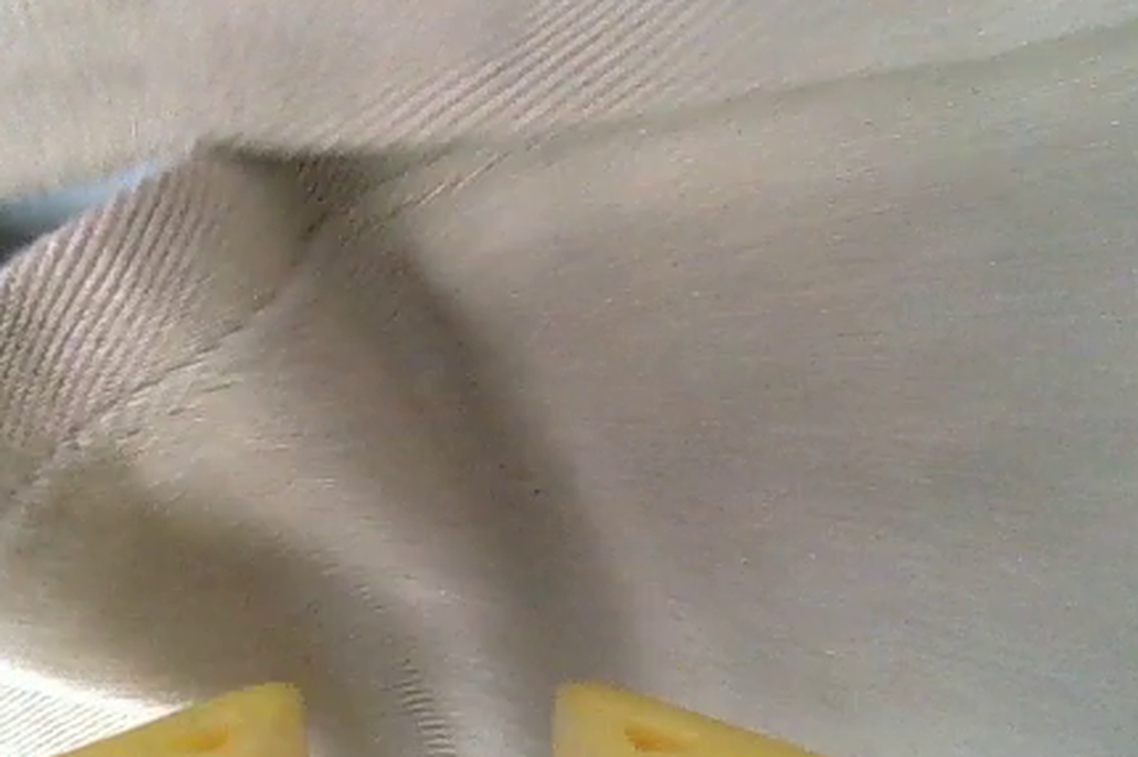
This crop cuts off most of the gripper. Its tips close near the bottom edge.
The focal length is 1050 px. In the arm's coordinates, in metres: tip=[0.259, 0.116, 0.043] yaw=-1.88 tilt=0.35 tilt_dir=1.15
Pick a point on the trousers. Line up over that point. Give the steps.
Trousers: pixel (451, 493)
Spot straight below the gripper: (524, 539)
Gap right in the image ~ -0.008 m
Gap up in the image ~ 0.006 m
Image right, in the arm's axes = (cos(yaw), sin(yaw)) = (cos(-1.88), sin(-1.88)) = (-0.304, -0.953)
Image up, in the arm's axes = (-sin(yaw), cos(yaw)) = (0.953, -0.304)
Move = gap right * image right + gap up * image up = -0.008 * (-0.304, -0.953) + 0.006 * (0.953, -0.304) = (0.008, 0.006) m
Target = tip + move = (0.259, 0.116) + (0.008, 0.006) = (0.267, 0.122) m
Length of the move = sqrt(0.008**2 + 0.006**2) = 0.010 m
Lined up before the move (within 0.02 m)? 0.010 < 0.02, so yes
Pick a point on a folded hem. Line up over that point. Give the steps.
Folded hem: pixel (30, 414)
Spot straight below the gripper: (524, 539)
Gap right in the image ~ -0.053 m
Gap up in the image ~ 0.017 m
Image right, in the arm's axes = (cos(yaw), sin(yaw)) = (cos(-1.88), sin(-1.88)) = (-0.304, -0.953)
Image up, in the arm's axes = (-sin(yaw), cos(yaw)) = (0.953, -0.304)
Move = gap right * image right + gap up * image up = -0.053 * (-0.304, -0.953) + 0.017 * (0.953, -0.304) = (0.032, 0.045) m
Target = tip + move = (0.259, 0.116) + (0.032, 0.045) = (0.291, 0.161) m
Length of the move = sqrt(0.032**2 + 0.045**2) = 0.055 m
Lined up before the move (within 0.02 m)? 0.055 >= 0.02, so no
